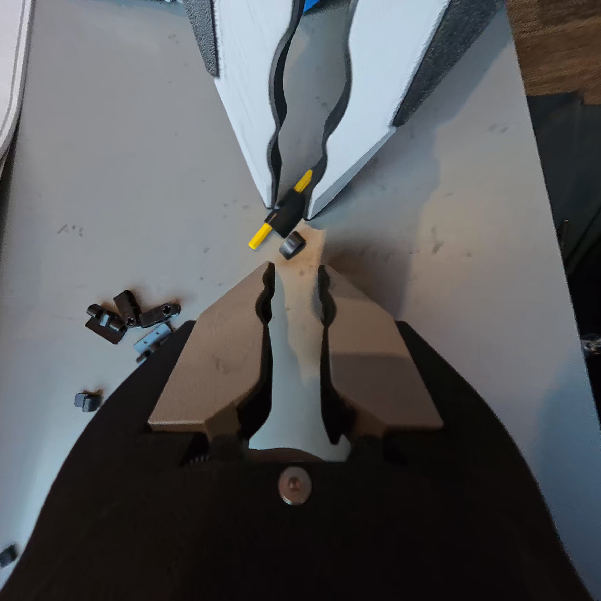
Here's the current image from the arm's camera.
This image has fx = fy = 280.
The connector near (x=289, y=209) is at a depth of 15.2 cm.
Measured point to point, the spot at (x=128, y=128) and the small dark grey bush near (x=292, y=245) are 13.4 cm apart.
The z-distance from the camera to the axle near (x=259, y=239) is 15.5 cm.
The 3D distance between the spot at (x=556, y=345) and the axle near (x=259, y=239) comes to 16.3 cm.
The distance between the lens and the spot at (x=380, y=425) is 6.5 cm.
